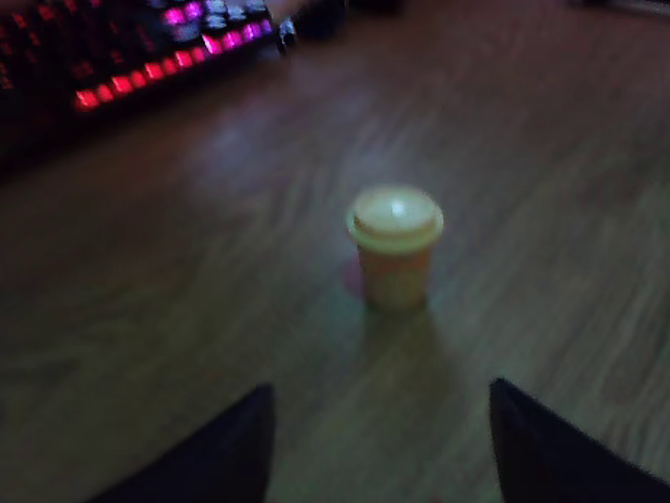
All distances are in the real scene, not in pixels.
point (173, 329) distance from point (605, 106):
0.284 meters
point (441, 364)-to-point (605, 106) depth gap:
0.150 meters
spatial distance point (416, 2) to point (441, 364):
0.406 meters
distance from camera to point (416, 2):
0.556 meters
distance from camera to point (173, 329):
0.261 meters
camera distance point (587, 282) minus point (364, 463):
0.061 meters
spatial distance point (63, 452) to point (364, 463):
0.099 meters
